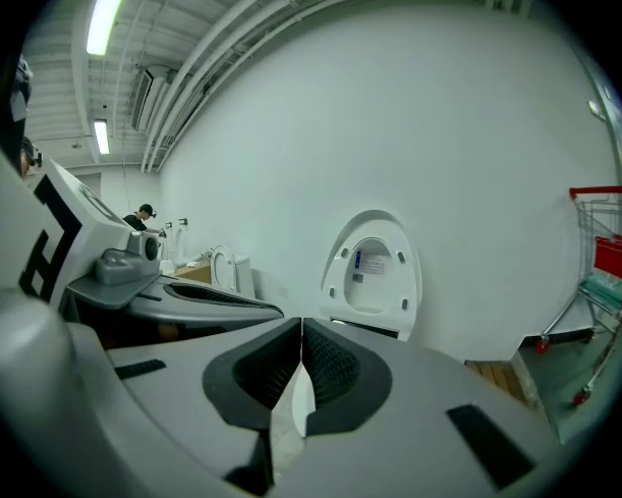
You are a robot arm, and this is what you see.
The photo places the surface at 434,161 at a depth of 52.3 cm.
The depth of the surface at 260,137 is 99.3 cm.
The Euclidean distance from the surface at 260,137 to the surface at 222,211 measures 80.6 cm.
Along the camera's viewing axis, the surface at 429,190 is 56.4 cm out.
The z-distance from the camera to the surface at 398,221 is 60.0 cm.
The photo places the surface at 222,211 at a depth of 140.2 cm.
Of the surface at 303,273 and the surface at 332,216, the one farther from the camera is the surface at 303,273.
